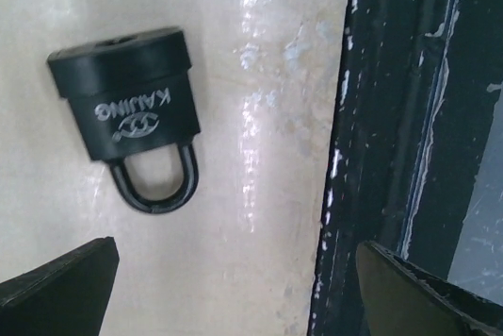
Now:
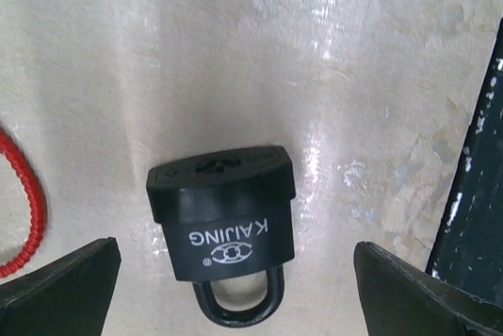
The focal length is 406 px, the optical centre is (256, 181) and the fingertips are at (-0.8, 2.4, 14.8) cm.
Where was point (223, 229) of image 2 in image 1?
[128, 100]
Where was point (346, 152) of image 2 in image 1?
[239, 35]
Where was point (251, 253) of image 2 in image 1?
[157, 124]
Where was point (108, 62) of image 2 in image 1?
out of view
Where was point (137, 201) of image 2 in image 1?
[42, 93]
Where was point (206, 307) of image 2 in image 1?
[125, 190]
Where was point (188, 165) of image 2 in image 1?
[88, 45]
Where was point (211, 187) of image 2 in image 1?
[110, 53]
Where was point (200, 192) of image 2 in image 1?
[99, 58]
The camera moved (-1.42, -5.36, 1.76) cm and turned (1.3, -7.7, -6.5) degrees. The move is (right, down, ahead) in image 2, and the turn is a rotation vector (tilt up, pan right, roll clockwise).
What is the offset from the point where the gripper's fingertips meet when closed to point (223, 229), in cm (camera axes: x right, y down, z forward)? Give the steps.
Match in image 1: (128, 100)
Lens distortion: small
Corrected for the turn = (128, 100) rotated by (-1.3, 7.7, 6.5) degrees = (195, 101)
Parallax in y = 101 - 229 = -128 px
Pixels from centre = 101 - 181 = -80 px
Depth = (focal length * move down - pixels from centre * move ahead) / parallax = (406 * (-5.36) - (-80) * 1.76) / (-128) = (-2176.16 - (-140.8)) / (-128) = -2035.36 / (-128) = 15.9 cm
Right of the camera = (x - centre x) * depth / focal length = (223 - 256) * 15.9 / 406 = -1.3 cm
Down from the camera = (y - centre y) * depth / focal length = (229 - 181) * 15.9 / 406 = 1.9 cm
From the fingertips = (right, down, depth) - fingertips = (-1.3, 1.9, 15.9) - (-0.8, 2.4, 14.8) = (-0.5, -0.5, 1.1) cm
Between the fingers? maybe
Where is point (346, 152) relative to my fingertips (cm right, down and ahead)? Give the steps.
Match in image 1: (239, 35)
Lens distortion: small
Corrected for the turn = (239, 35) rotated by (-1.3, 7.7, 6.5) degrees = (310, 47)
Parallax in y = 47 - 152 = -105 px
Pixels from centre = 47 - 181 = -134 px
Depth = (focal length * move down - pixels from centre * move ahead) / parallax = (406 * (-5.36) - (-134) * 1.76) / (-105) = (-2176.16 - (-235.84)) / (-105) = -1940.32 / (-105) = 18.5 cm
Right of the camera = (x - centre x) * depth / focal length = (346 - 256) * 18.5 / 406 = 4.1 cm
Down from the camera = (y - centre y) * depth / focal length = (152 - 181) * 18.5 / 406 = -1.3 cm
From the fingertips = (right, down, depth) - fingertips = (4.1, -1.3, 18.5) - (-0.8, 2.4, 14.8) = (4.9, -3.7, 3.7) cm
Between the fingers? no
